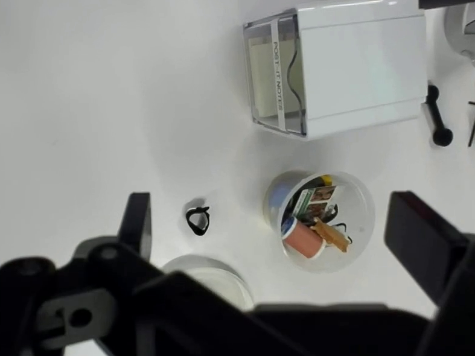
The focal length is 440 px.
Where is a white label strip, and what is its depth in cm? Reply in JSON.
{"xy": [274, 23], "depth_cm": 39.4}
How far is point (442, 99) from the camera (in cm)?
57.3
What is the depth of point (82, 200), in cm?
48.9
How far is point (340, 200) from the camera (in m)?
0.498
